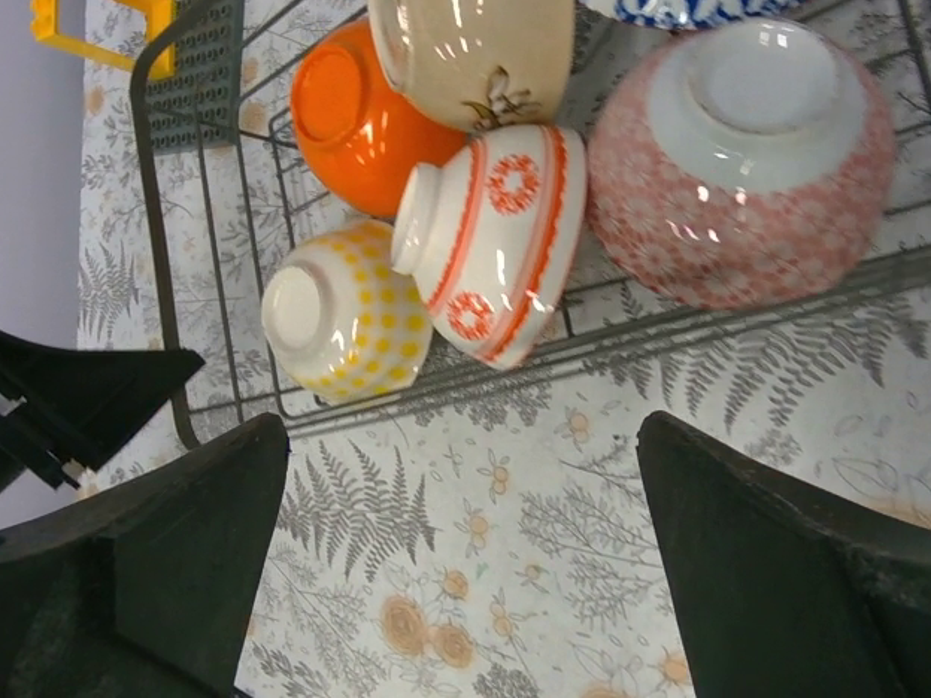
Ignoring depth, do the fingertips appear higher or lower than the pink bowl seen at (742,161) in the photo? lower
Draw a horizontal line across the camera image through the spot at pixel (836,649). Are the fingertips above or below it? above
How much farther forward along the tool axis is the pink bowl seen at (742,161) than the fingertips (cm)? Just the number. 9.5
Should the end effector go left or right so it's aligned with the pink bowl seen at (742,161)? right
